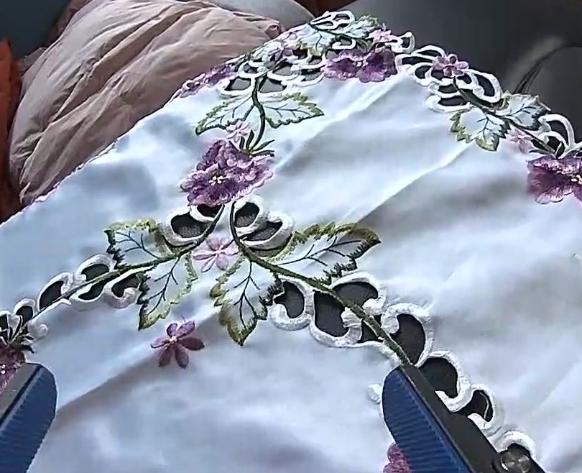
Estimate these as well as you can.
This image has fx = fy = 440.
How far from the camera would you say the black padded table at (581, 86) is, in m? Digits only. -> 0.272
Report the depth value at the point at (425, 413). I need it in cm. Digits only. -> 9.2
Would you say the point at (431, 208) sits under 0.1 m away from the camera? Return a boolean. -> False
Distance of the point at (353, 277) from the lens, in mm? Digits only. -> 225
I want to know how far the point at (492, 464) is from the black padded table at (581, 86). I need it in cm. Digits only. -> 31.5
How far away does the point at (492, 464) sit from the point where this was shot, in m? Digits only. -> 0.072
